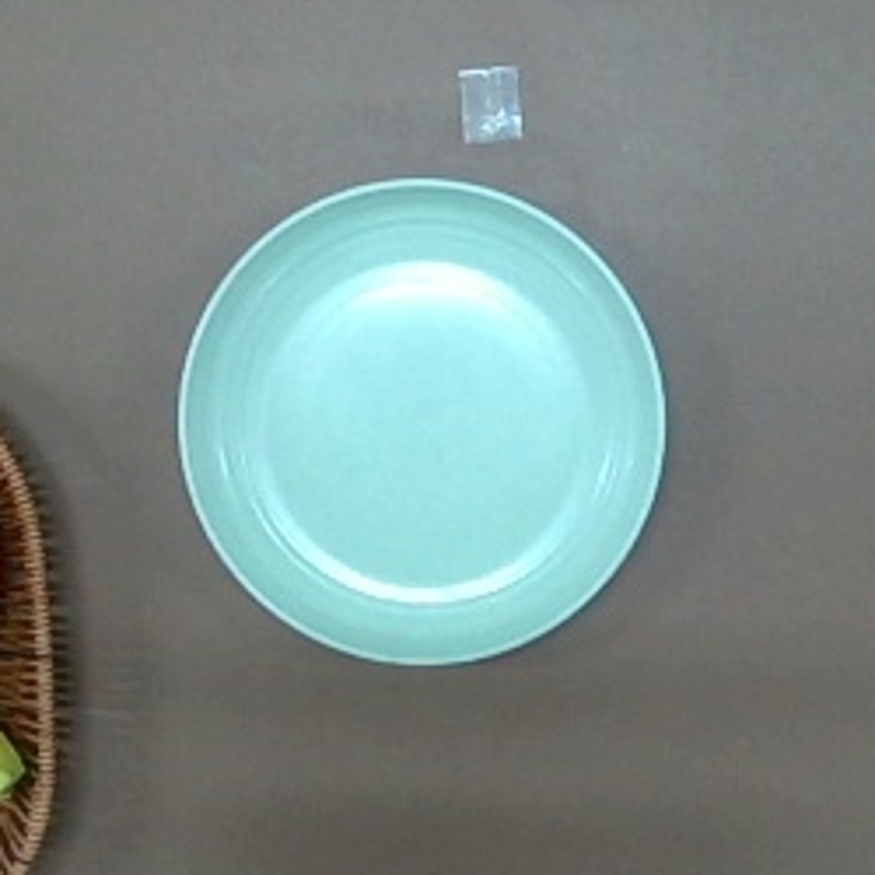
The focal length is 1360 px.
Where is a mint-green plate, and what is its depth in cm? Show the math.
Location: (421, 428)
Endpoints: (180, 421), (663, 421)
Span in the image = 663 - 180 = 483 px
Real span ~ 19.6 cm
Depth = focal length * real span / span in the image = 1360 * 19.6 / 483 = 55.2 cm
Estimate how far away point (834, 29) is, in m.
0.55
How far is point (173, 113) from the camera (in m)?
0.57
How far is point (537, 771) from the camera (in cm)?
58.5
